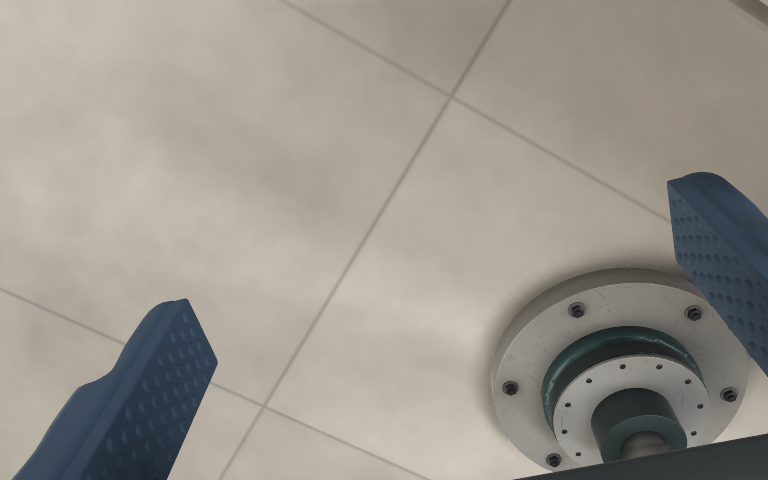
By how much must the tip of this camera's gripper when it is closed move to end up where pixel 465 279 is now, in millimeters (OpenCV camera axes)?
(113, 50, 831)

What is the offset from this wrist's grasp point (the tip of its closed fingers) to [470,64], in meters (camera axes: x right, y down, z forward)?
(0.102, -0.235, 0.693)

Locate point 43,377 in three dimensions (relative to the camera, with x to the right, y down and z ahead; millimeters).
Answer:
(-570, 230, 1099)

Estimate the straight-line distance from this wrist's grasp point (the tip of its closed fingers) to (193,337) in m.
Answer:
0.056

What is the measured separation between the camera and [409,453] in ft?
3.734

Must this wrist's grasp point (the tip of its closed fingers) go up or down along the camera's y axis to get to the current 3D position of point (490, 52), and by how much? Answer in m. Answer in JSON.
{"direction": "up", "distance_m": 0.248}

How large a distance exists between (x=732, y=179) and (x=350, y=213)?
52.9 cm

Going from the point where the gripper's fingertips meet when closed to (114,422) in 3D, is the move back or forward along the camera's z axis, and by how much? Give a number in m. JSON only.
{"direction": "back", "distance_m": 0.034}

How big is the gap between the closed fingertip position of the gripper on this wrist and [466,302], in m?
0.861

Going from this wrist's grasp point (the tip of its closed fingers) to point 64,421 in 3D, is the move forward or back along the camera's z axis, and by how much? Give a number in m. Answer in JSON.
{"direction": "back", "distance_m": 0.031}

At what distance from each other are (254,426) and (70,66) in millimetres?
637

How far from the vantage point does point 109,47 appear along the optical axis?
2.806 feet

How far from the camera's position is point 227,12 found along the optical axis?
83.0cm

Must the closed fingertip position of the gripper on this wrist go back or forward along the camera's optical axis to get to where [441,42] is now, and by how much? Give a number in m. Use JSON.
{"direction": "forward", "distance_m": 0.683}

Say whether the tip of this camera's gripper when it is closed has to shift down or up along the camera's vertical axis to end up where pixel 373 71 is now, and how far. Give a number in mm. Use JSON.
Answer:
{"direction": "up", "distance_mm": 228}

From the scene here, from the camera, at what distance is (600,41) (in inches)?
32.53

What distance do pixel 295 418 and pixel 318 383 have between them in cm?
8.6

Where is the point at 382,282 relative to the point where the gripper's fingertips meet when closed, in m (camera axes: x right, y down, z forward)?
(-0.012, 0.055, 0.840)

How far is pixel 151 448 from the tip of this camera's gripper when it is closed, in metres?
0.067

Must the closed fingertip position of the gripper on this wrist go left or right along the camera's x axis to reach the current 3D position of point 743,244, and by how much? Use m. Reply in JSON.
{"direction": "right", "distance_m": 0.051}
